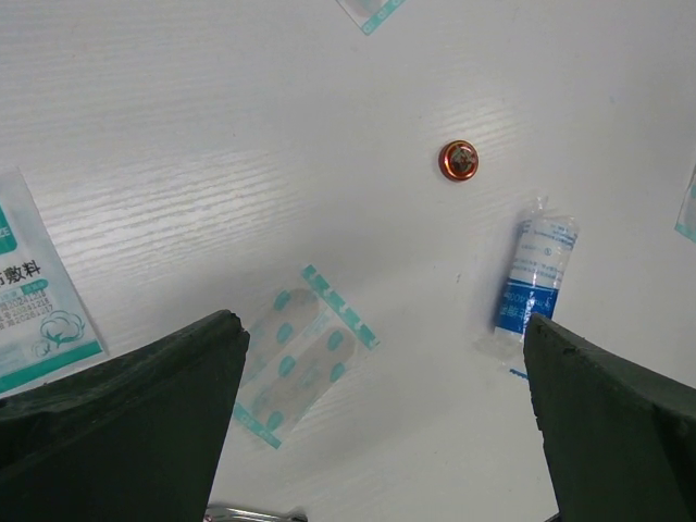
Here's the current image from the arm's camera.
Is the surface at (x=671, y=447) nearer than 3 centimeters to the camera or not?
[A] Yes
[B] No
B
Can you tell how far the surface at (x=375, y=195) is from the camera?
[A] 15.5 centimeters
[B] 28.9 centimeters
B
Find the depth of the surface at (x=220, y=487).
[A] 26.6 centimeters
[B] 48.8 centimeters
A
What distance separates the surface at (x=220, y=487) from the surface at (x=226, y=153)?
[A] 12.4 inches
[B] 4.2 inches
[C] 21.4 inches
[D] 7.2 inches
D
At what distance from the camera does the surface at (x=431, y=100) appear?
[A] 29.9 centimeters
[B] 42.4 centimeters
A
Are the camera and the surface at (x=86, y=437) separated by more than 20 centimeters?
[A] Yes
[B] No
B
